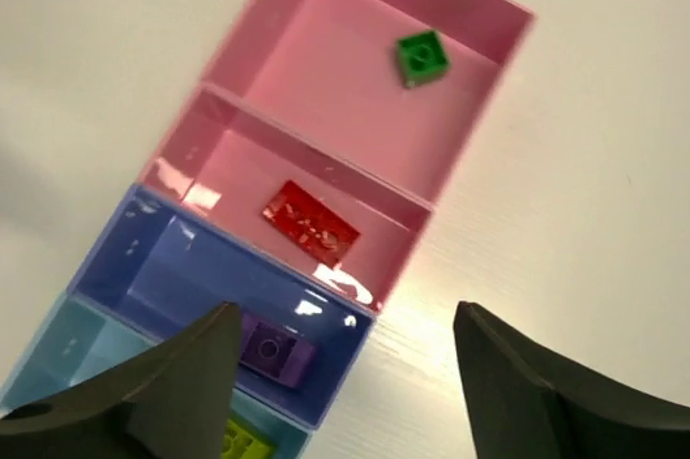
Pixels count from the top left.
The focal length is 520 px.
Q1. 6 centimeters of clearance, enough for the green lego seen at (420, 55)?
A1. yes

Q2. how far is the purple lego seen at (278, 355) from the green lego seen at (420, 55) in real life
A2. 24.1 centimeters

